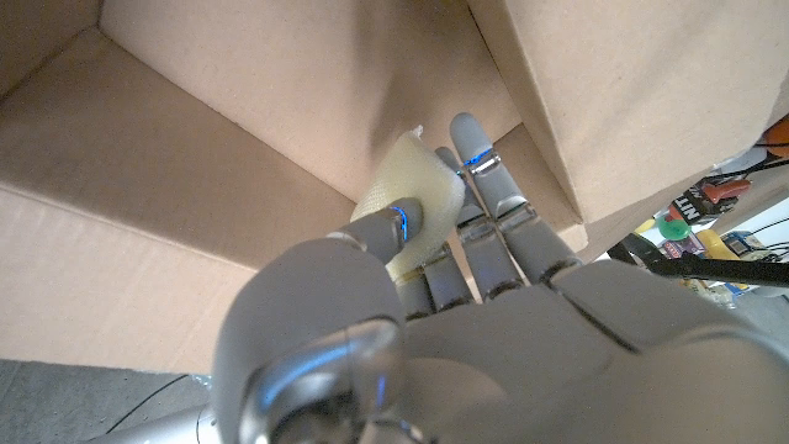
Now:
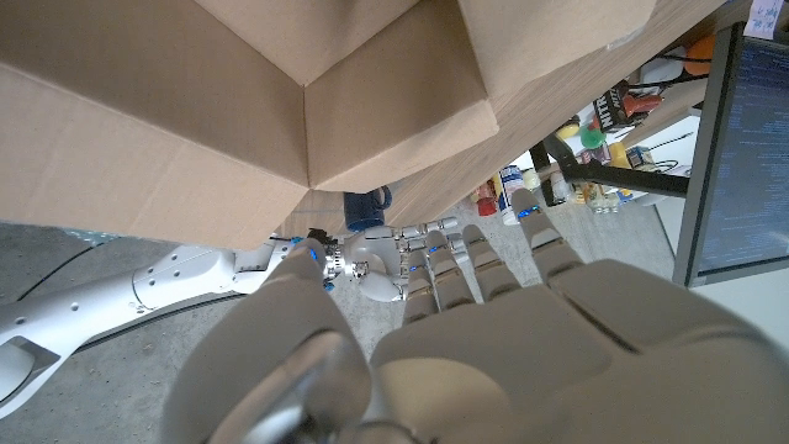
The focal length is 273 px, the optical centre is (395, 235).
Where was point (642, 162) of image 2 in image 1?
[749, 248]
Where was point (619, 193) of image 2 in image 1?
[729, 285]
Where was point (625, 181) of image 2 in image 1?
[738, 276]
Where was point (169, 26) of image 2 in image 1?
[295, 196]
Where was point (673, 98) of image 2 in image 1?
[765, 179]
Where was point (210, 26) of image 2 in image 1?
[320, 189]
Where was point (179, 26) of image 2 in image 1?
[301, 194]
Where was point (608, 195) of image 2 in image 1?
[714, 288]
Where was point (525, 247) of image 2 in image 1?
hidden
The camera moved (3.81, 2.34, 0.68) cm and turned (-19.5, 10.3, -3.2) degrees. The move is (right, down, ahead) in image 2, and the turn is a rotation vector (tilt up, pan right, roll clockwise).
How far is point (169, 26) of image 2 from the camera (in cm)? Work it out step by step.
Match in image 1: (295, 196)
Lens distortion: small, but non-square pixels can throw off triangulation
Estimated depth ~ 21.6 cm
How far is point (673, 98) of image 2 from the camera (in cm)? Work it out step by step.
Match in image 1: (765, 179)
Lens distortion: small, but non-square pixels can throw off triangulation
Estimated depth ~ 84.8 cm
